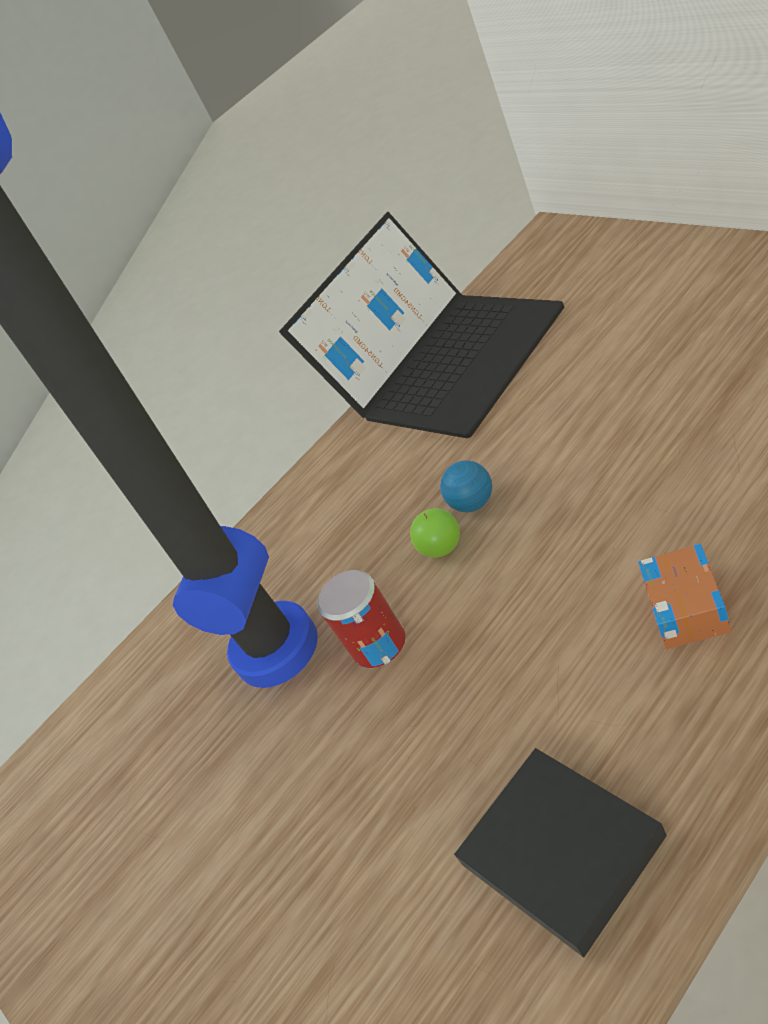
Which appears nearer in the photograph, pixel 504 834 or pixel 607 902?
pixel 607 902

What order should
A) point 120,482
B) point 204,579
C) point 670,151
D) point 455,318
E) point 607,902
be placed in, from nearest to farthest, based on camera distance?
point 607,902, point 120,482, point 204,579, point 670,151, point 455,318

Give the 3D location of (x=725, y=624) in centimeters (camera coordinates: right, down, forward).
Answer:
(36.1, 11.9, 100.6)

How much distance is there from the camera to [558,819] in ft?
3.017

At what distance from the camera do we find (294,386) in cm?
329.5

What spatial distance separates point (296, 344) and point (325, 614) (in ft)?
1.725

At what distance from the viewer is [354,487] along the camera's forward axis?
4.675 ft

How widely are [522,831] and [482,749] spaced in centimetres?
12.6

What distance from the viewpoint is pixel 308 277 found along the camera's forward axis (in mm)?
3798

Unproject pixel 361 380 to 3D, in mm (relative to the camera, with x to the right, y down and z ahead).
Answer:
(-36, -210, 1521)

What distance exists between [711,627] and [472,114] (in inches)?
147.33

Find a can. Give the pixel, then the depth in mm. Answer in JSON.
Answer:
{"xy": [361, 618], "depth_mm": 1106}

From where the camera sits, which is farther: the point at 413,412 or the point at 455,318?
the point at 455,318

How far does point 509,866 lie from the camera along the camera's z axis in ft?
2.976

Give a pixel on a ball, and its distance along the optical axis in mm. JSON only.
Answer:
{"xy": [466, 486], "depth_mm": 1244}

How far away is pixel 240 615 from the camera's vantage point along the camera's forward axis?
1.117 metres

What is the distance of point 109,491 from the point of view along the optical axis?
10.835ft

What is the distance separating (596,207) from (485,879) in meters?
1.183

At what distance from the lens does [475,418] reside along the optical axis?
4.608 feet
